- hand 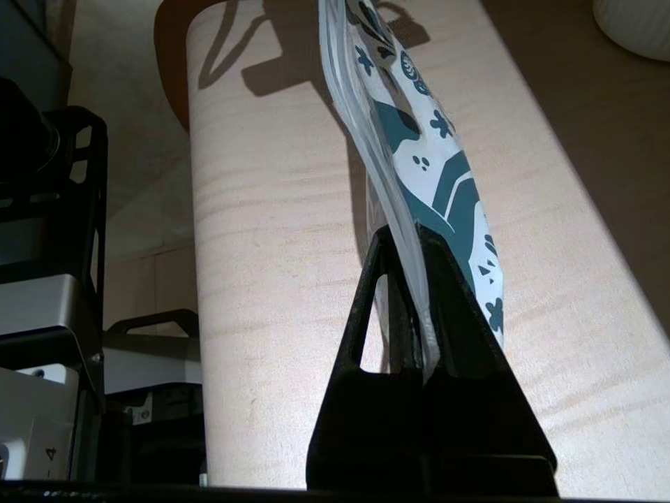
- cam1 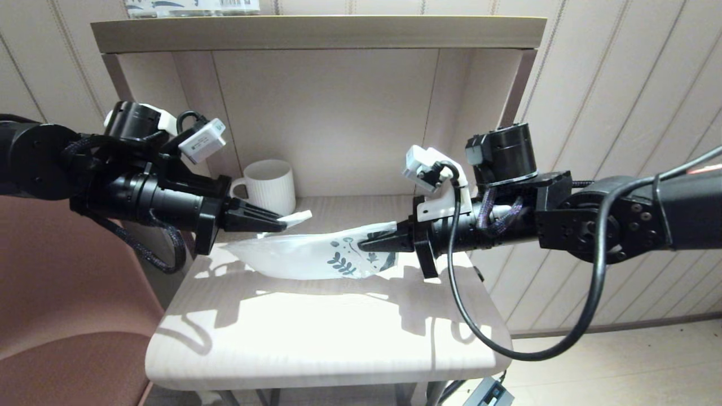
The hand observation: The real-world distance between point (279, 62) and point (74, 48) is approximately 1797 mm.
